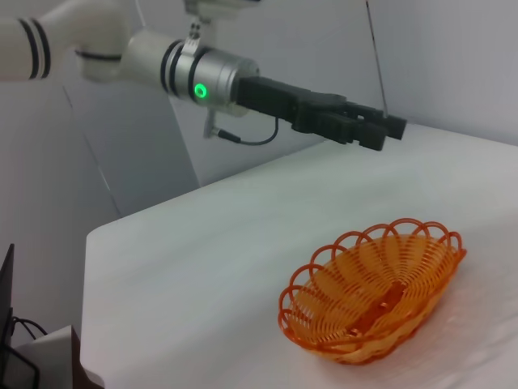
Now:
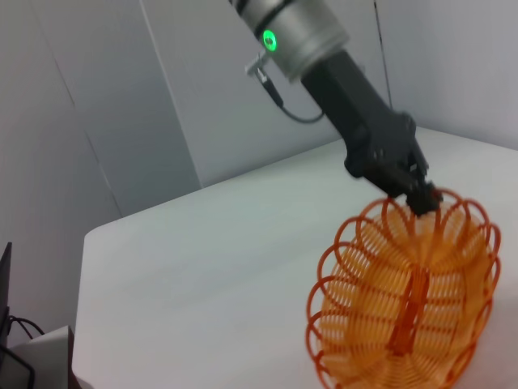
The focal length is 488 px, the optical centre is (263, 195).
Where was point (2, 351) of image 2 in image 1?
[7, 350]
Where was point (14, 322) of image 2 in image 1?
[17, 323]
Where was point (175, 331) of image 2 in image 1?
[178, 323]
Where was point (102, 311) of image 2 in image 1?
[107, 307]
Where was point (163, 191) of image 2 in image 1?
[162, 192]
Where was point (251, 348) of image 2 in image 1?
[252, 337]
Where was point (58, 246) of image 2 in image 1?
[59, 248]
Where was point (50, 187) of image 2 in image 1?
[50, 189]
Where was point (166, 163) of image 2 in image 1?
[164, 163]
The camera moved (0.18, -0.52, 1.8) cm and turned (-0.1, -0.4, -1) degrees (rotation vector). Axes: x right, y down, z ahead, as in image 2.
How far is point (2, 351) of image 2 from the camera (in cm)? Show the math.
Match in image 1: (7, 350)
Lens distortion: small
With the camera's turn undone = (7, 350) rotated by (0.1, 0.4, 1) degrees = (9, 344)
Disparity in x = 9 - 2 = 7 px, too small to triangulate
Estimated depth: about 84.0 cm
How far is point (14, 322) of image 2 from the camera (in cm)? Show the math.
Match in image 1: (17, 323)
Lens distortion: small
With the camera's turn undone = (17, 323) rotated by (0.1, 0.4, 1) degrees = (19, 317)
Disparity in x = 19 - 14 = 5 px, too small to triangulate
Estimated depth: about 109.5 cm
